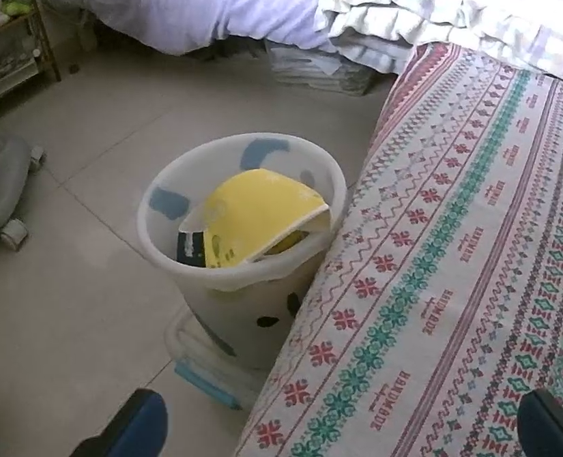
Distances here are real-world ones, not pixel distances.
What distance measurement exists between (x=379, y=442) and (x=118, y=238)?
27.25 inches

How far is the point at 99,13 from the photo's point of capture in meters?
1.17

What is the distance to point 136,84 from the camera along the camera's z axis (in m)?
1.25

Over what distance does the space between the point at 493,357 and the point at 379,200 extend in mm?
155

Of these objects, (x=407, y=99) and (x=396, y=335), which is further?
(x=407, y=99)

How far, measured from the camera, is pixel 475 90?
1.491 ft

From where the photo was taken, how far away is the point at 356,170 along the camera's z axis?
85.2 cm

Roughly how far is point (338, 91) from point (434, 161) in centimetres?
77.9

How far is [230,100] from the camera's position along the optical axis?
109.3 cm

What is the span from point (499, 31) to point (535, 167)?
8.83 inches

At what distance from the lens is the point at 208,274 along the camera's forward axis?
0.30m

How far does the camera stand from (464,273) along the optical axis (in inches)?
10.75

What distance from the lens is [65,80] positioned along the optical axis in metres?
1.41

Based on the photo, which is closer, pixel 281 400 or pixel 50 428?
pixel 281 400

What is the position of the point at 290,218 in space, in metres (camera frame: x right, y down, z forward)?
(0.006, -0.007, 0.297)

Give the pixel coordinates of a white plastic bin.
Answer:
(289, 167)

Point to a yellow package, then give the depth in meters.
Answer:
(260, 211), 0.307 meters

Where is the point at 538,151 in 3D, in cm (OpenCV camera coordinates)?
(25.8, -8.6, 36.8)

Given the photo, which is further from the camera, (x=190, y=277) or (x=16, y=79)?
(x=16, y=79)
